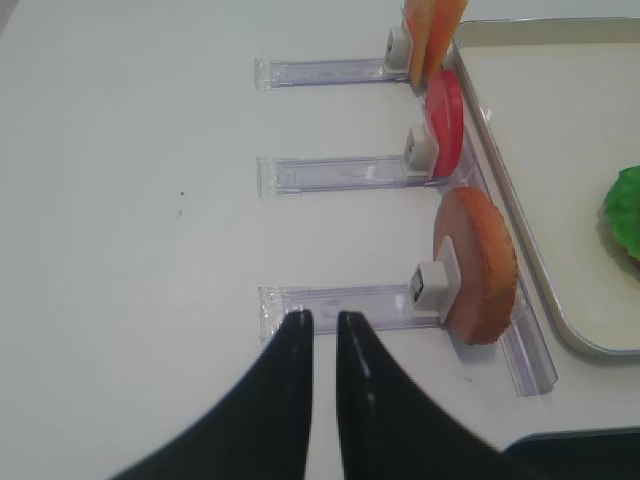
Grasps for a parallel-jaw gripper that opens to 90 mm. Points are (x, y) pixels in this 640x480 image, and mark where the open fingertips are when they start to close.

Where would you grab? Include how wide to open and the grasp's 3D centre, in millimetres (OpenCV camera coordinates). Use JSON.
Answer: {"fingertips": [[421, 122], [465, 120]], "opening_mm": 35, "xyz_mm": [95, -76, 384]}

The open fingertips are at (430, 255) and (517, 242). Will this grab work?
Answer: Yes

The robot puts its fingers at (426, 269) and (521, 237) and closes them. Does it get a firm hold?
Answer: Yes

